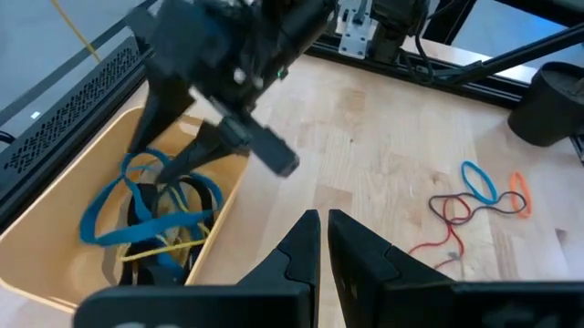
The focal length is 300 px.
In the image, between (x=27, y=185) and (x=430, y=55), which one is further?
(x=430, y=55)

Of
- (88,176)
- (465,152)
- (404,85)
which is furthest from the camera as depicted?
(404,85)

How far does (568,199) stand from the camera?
43.0 centimetres

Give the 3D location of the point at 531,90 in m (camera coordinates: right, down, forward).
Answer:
(0.376, -0.122, 0.464)

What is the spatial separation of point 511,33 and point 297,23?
2.93 meters

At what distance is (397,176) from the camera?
0.41 meters

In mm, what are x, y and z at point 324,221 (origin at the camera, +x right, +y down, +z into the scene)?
(36, 65, 354)

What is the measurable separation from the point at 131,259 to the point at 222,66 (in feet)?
0.65

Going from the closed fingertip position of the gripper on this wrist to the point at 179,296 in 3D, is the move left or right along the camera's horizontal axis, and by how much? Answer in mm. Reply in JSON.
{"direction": "left", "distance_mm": 24}

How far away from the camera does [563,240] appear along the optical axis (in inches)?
15.23

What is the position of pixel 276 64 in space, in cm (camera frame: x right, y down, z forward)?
(-1.4, -8.0, 22.8)

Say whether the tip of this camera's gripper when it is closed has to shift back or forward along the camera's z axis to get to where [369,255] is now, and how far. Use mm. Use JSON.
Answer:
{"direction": "back", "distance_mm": 40}

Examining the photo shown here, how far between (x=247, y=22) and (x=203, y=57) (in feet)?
0.14

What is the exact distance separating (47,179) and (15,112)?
1550mm

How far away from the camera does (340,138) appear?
440 mm

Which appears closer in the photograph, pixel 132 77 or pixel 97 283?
pixel 97 283

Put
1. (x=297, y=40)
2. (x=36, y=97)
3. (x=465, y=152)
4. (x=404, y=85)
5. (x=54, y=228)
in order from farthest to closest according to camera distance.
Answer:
(x=36, y=97) > (x=404, y=85) > (x=465, y=152) > (x=54, y=228) > (x=297, y=40)

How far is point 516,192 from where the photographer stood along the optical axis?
0.42 metres

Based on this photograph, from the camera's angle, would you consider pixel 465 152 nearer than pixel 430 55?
Yes

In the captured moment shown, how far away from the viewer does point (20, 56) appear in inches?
64.52

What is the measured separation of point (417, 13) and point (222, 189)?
407 mm

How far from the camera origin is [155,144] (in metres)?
0.35

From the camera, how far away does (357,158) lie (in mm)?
420

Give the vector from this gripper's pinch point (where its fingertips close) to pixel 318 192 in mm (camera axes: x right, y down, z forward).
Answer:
(20, 14, 269)

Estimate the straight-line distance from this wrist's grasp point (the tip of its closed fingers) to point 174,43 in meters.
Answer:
0.15

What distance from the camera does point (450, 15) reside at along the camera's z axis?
0.91 m

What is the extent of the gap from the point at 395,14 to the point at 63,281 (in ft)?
1.82
